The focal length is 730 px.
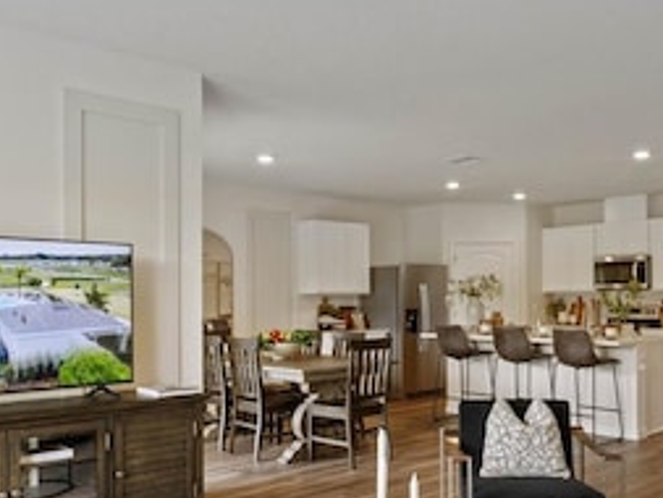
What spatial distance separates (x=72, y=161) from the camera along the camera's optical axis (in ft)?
13.1

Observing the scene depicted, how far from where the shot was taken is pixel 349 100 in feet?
16.5

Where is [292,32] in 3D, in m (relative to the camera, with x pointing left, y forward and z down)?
(0.17, 3.82, -1.08)

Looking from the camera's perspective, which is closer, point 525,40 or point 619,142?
point 525,40

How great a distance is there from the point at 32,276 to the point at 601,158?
5.18m

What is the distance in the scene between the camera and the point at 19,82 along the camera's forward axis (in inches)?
153

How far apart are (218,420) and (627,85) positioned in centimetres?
449

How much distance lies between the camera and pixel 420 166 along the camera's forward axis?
7.32 m

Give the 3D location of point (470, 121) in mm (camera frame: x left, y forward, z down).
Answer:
(-1082, 5506, -952)

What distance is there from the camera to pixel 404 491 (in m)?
4.87

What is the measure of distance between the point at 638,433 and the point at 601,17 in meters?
4.27

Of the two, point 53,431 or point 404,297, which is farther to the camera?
point 404,297

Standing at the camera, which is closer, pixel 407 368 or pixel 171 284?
pixel 171 284

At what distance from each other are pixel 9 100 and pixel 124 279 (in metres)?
1.02

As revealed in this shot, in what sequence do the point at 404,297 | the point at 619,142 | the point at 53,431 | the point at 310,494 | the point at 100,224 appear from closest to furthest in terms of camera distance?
the point at 53,431 → the point at 100,224 → the point at 310,494 → the point at 619,142 → the point at 404,297

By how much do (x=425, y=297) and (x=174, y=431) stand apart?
20.2 feet

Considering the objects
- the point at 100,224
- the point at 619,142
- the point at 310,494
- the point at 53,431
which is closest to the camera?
the point at 53,431

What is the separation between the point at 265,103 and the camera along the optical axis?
203 inches

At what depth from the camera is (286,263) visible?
30.2ft

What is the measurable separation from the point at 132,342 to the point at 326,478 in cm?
203

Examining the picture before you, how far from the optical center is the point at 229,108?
5301 mm

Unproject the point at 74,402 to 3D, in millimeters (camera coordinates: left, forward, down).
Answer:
(1209, 3620, 751)

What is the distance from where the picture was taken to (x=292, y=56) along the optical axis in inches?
164
